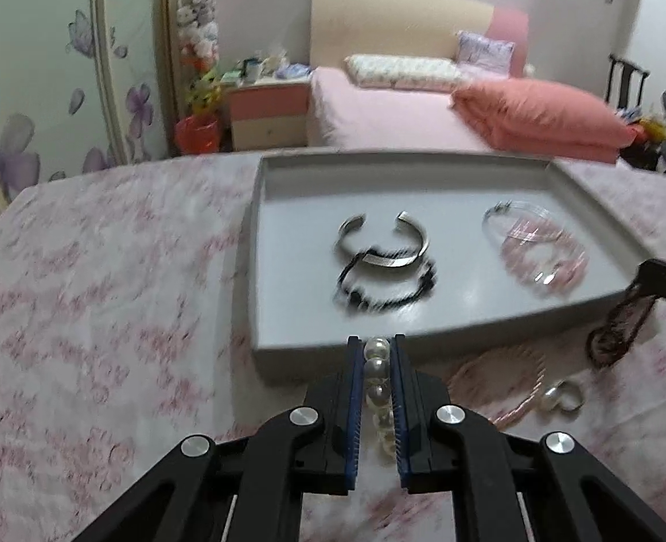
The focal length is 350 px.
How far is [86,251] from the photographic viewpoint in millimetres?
262

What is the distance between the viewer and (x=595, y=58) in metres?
1.90

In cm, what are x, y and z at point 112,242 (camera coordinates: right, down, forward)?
(-19.8, -2.3, 27.1)

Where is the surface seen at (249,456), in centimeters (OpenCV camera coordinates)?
(-1.8, 3.9, 6.6)

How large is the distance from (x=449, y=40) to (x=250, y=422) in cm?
234.5

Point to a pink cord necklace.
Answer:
(493, 374)

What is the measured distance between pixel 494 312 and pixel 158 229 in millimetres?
277

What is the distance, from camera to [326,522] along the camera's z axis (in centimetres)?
13.0

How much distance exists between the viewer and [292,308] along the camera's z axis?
0.729 feet

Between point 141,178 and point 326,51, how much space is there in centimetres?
188.1

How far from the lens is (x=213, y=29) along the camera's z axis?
5.095 ft

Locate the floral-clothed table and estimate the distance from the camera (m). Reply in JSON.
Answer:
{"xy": [91, 345], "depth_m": 0.194}

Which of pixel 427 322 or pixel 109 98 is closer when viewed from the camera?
pixel 427 322

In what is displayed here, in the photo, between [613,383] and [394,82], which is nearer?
[613,383]

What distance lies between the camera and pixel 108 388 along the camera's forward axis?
6.81 inches

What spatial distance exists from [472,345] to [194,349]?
0.533 feet

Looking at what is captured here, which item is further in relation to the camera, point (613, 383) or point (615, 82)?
point (615, 82)

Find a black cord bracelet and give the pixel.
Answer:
[386, 285]

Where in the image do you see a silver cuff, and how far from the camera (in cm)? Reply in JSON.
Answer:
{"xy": [384, 242], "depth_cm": 27.0}

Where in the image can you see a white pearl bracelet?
(378, 391)

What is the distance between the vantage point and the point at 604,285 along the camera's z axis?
233mm

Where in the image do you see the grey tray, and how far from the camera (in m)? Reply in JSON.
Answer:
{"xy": [286, 345], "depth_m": 0.162}

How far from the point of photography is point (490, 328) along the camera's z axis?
17.6cm
